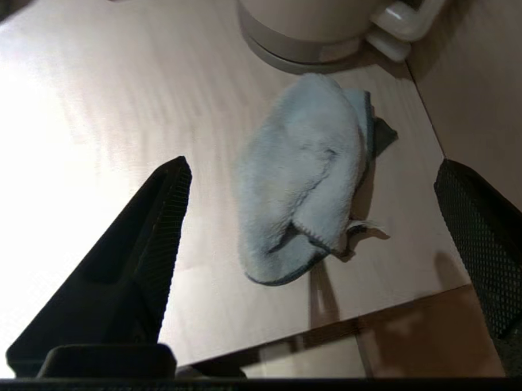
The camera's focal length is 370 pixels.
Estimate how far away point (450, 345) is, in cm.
30.4
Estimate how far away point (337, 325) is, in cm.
29.3
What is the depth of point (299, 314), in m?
0.29
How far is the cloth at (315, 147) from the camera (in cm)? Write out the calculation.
Real size ≈ 16.0 cm
Opposite edges: (301, 275), (323, 75)
Size in the image = √((323 − 301)² + (275 − 75)²) = 201 px
Depth = focal length × real size ÷ size in the image = 370 × 16.0 ÷ 201 = 29.5 cm
